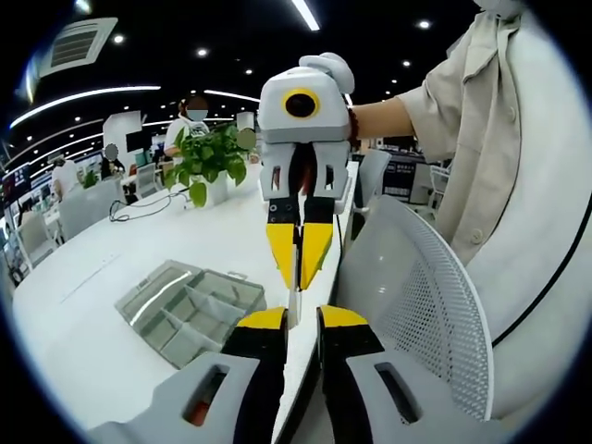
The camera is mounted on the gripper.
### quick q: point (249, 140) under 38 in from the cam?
Yep.

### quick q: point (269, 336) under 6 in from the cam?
Yep.

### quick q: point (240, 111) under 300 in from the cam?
Yep.

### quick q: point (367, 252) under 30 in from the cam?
Yep.

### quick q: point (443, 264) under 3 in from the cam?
Nope.

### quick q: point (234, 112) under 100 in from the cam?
Nope.

